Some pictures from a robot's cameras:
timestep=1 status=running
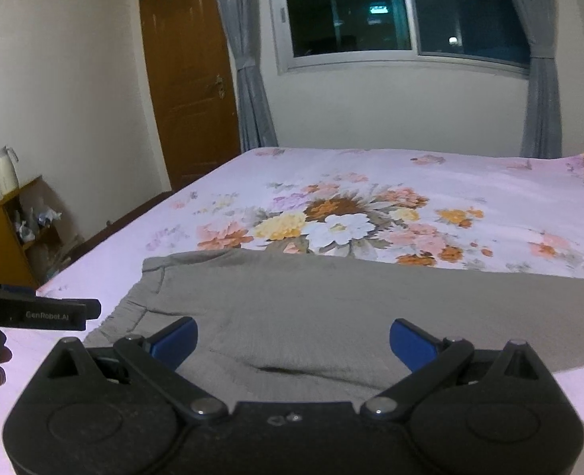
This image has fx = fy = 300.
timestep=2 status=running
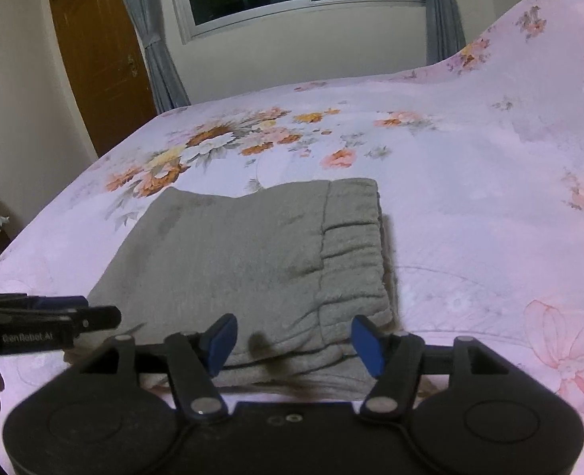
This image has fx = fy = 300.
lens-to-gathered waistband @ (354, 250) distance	20.6 cm
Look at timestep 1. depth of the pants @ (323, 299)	38.4 cm
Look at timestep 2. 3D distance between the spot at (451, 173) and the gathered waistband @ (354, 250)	25.4 cm
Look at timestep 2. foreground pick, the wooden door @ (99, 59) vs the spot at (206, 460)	The spot at (206, 460)
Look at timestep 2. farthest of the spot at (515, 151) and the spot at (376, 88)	The spot at (376, 88)
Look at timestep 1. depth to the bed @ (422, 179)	80.1 cm
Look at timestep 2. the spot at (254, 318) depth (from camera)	20.3 cm
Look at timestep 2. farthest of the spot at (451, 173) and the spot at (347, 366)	The spot at (451, 173)
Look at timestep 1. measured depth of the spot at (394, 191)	73.2 cm
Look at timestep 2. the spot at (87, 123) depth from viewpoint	207.1 cm
